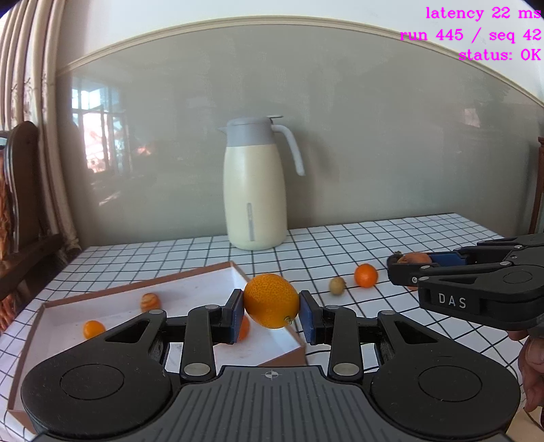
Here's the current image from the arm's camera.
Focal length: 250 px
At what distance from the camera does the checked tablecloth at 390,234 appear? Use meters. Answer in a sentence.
The depth is 0.578m.
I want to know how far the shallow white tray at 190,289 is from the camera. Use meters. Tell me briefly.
Looks like 0.382m.
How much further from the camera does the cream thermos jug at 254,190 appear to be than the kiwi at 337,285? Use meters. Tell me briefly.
Just about 0.130m.
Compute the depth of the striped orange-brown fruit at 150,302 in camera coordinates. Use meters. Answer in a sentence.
That's 0.333m.
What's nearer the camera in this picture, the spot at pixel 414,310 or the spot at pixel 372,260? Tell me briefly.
Looks like the spot at pixel 414,310.
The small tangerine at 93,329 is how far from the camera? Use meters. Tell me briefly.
0.265m from the camera.
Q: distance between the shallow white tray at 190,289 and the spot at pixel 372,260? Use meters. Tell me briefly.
Just about 0.334m.
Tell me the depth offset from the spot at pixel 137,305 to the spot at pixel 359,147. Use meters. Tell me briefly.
Around 0.286m deeper.
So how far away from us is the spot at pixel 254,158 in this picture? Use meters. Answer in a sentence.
The depth is 0.484m.
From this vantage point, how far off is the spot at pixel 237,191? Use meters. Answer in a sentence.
Its depth is about 0.503m.
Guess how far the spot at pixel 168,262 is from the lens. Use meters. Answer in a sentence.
The spot at pixel 168,262 sits about 0.506m away.
